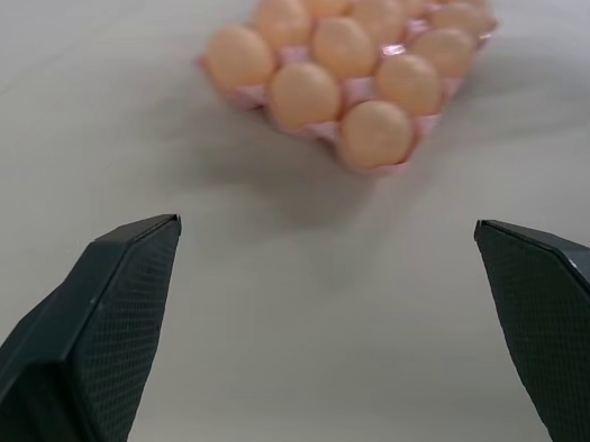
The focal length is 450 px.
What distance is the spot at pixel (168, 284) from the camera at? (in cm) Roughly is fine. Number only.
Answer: 10
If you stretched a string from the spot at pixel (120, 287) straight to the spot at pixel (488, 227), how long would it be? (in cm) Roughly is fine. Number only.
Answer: 8
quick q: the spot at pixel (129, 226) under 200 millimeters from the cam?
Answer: yes
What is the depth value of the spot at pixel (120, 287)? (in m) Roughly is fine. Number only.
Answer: 0.07
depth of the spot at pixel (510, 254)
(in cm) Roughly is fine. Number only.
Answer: 9
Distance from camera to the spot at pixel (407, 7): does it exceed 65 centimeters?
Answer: no
